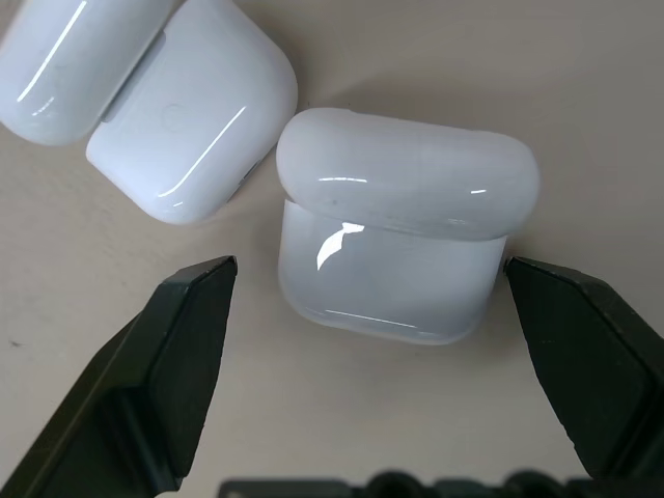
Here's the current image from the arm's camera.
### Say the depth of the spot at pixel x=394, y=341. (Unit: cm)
9.7 cm.

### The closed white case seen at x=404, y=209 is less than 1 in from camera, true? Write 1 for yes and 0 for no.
0

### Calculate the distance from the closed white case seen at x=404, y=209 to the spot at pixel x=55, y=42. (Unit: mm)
My estimate is 67 mm.

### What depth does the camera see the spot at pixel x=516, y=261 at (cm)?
Close to 9.7 cm.

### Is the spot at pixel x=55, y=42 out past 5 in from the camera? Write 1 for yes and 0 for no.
0

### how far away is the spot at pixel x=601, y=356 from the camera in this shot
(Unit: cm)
6.7 cm.

